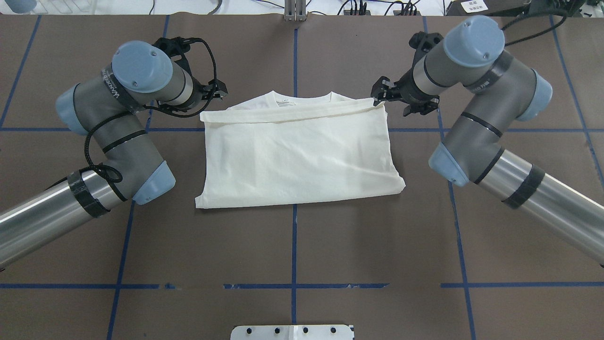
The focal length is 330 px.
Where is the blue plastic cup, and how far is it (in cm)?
(18, 6), 107.7 cm
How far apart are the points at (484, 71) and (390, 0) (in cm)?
79.9
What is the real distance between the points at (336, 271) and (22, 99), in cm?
97.7
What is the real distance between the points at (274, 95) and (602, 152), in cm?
90.4
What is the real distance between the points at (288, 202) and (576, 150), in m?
0.789
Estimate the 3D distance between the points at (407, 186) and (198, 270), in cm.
54.8
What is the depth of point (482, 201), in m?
0.828
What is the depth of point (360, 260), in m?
0.784
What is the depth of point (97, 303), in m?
0.736
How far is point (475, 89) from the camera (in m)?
0.551
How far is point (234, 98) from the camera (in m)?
0.933
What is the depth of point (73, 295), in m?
0.740
